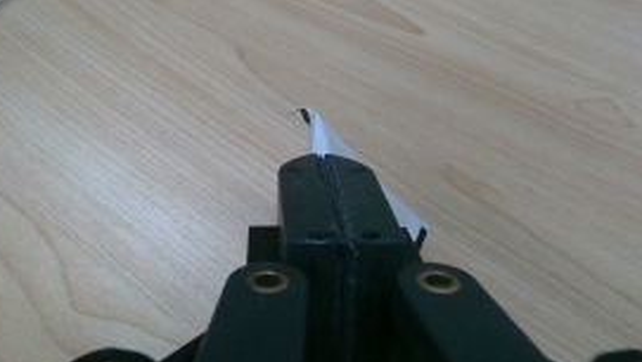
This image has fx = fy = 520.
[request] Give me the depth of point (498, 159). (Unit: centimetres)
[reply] Roughly 18.7 cm.
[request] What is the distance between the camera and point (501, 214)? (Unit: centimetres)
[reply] 17.7 cm, roughly.
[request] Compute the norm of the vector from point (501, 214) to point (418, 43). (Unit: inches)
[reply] About 3.0 in.
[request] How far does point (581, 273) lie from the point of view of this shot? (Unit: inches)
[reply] Around 6.7 in.
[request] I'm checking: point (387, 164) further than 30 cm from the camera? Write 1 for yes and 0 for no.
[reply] 0
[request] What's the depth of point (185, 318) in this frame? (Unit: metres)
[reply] That's 0.153 m.
